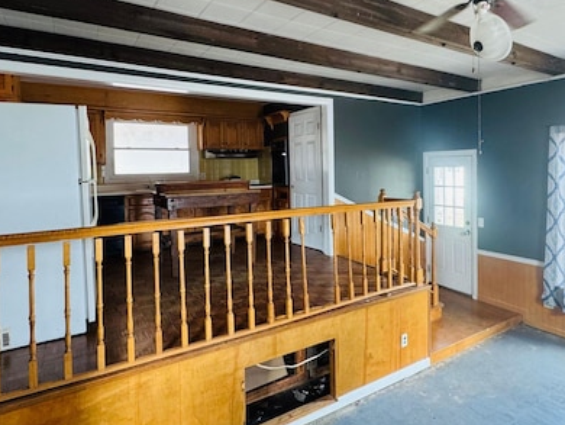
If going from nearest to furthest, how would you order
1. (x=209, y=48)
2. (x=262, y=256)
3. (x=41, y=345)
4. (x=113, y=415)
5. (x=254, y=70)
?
(x=113, y=415) → (x=41, y=345) → (x=209, y=48) → (x=254, y=70) → (x=262, y=256)

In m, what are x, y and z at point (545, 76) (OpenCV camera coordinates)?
(2.90, -1.50, 3.62)

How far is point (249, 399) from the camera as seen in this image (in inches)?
124

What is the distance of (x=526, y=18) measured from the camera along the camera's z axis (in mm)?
2192

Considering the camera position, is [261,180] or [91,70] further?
[261,180]

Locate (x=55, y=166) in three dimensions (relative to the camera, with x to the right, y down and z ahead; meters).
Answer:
(-1.42, -0.32, 2.68)

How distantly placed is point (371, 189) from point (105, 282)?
325cm

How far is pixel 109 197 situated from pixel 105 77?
2.34 m

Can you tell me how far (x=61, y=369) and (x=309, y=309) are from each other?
1.50 metres

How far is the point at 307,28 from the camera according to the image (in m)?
2.93

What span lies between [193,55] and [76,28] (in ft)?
3.21

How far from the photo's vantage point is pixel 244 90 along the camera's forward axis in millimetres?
4216

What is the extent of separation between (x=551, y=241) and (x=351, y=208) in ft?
8.10

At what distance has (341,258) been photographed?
14.9 feet

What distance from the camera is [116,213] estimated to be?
5.67 m

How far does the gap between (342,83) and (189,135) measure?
288cm

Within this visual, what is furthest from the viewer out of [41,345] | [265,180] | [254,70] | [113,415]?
[265,180]

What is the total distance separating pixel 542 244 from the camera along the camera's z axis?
3.91m

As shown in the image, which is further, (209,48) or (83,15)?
(209,48)

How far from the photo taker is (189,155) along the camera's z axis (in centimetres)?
644

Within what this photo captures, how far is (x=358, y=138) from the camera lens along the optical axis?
4964 millimetres

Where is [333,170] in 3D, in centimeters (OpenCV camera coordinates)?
(69, -56, 481)

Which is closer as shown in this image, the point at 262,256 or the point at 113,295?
the point at 113,295
